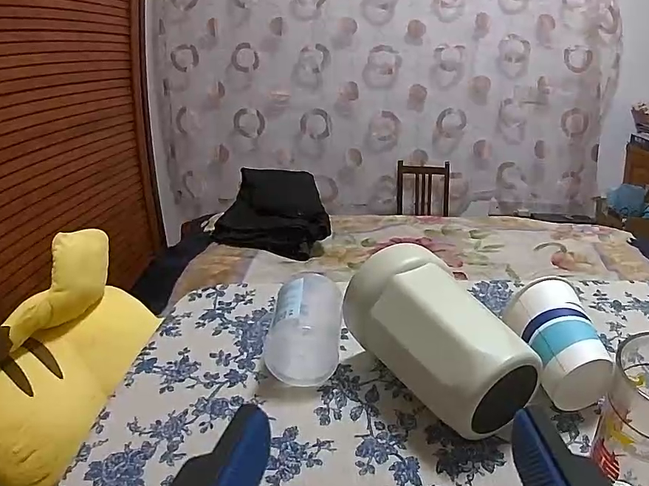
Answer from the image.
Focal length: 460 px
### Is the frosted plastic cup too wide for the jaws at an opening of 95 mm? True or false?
false

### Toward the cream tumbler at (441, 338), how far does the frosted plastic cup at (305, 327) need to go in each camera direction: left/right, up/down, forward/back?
right: 90 mm, then down: 4 mm, then back: 43 mm

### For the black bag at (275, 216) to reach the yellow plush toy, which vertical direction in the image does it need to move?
down

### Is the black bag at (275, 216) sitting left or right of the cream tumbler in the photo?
left

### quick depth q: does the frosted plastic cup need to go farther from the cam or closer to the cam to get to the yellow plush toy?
farther

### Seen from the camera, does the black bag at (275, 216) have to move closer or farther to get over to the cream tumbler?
closer

